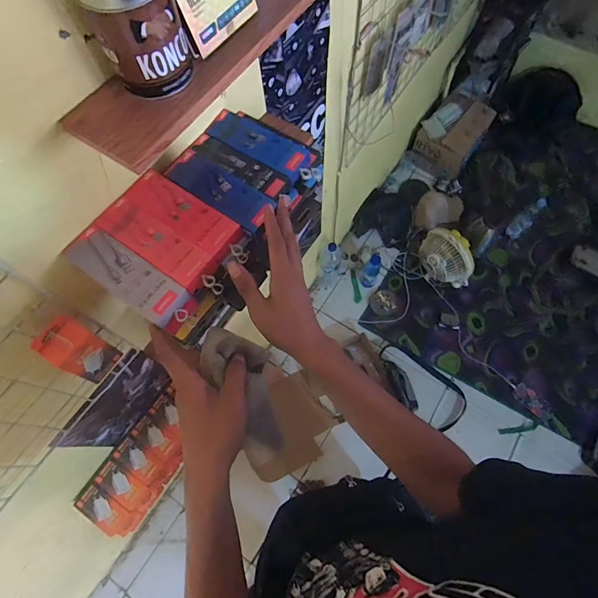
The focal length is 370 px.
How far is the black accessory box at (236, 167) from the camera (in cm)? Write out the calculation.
Endpoints: (198, 139), (288, 193)
Real size ≈ 14.7 cm
Size in pixels = √((288 - 198)² + (193 - 139)²) = 105 px
Depth = focal length · real size / size in pixels = 370 · 14.7 / 105 = 51.8 cm
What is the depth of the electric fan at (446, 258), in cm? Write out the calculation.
Endpoints: (454, 229), (454, 288)
Real size ≈ 24.2 cm
Size in pixels = 288 - 229 = 59 px
Depth = focal length · real size / size in pixels = 370 · 24.2 / 59 = 151.8 cm
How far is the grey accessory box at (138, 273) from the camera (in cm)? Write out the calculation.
Endpoints: (75, 239), (186, 317)
Real size ≈ 16.0 cm
Size in pixels = √((186 - 75)² + (317 - 239)²) = 136 px
Depth = focal length · real size / size in pixels = 370 · 16.0 / 136 = 43.5 cm
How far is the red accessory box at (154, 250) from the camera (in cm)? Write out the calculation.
Endpoints: (110, 206), (209, 274)
Real size ≈ 14.6 cm
Size in pixels = √((209 - 110)² + (274 - 206)²) = 120 px
Depth = focal length · real size / size in pixels = 370 · 14.6 / 120 = 45.0 cm
